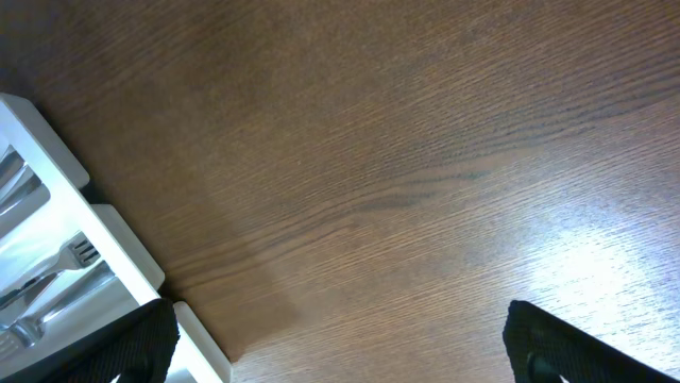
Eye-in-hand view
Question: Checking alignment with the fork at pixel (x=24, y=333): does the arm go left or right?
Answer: In the photo, the fork at pixel (x=24, y=333) is found to the left of the gripper.

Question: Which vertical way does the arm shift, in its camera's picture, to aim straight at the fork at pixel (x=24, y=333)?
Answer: To aim directly at the fork at pixel (x=24, y=333), the end effector must shift, in its own camera frame, down.

